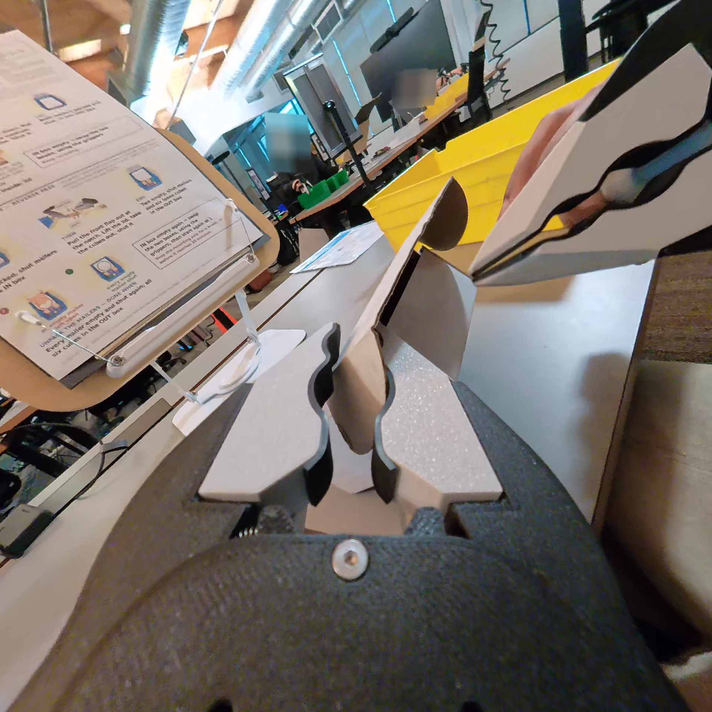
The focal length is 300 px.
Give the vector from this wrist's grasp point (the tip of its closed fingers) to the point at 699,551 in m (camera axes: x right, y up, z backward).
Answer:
(0.199, -0.128, -0.021)

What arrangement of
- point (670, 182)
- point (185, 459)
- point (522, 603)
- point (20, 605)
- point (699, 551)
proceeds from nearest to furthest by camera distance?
1. point (522, 603)
2. point (185, 459)
3. point (670, 182)
4. point (699, 551)
5. point (20, 605)

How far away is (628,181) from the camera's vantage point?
0.147 metres

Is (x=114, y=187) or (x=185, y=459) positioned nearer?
(x=185, y=459)

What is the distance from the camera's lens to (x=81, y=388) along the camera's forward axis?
298 millimetres

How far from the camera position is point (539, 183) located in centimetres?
11.7

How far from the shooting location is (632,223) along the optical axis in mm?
112

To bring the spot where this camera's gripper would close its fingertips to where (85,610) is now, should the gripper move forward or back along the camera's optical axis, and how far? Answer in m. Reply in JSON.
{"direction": "back", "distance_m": 0.105}

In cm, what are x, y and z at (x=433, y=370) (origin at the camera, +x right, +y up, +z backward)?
(2.6, -0.5, -10.1)

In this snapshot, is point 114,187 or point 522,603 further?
point 114,187

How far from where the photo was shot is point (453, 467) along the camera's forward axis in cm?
7.0

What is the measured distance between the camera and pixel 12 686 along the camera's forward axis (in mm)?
243

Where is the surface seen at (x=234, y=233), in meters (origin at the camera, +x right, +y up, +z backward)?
(-0.162, 0.163, -0.398)

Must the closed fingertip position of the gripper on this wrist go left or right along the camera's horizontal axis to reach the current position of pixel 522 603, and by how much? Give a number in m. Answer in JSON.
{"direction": "right", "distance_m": 0.025}

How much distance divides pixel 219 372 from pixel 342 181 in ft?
9.058

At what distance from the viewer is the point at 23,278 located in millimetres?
296

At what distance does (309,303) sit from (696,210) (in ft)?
1.744

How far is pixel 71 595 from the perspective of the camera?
0.291 metres

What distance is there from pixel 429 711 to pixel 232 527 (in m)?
0.041

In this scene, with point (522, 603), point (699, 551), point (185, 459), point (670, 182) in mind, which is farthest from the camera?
point (699, 551)

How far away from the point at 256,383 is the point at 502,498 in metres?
0.073

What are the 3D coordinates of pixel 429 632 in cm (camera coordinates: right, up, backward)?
(1.0, -3.9, -4.3)

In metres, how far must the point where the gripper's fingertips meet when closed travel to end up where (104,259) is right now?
0.337

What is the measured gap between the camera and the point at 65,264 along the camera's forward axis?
0.311 m

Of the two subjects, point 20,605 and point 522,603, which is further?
point 20,605

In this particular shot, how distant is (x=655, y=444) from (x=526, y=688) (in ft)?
0.901

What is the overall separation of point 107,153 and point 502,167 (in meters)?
0.462
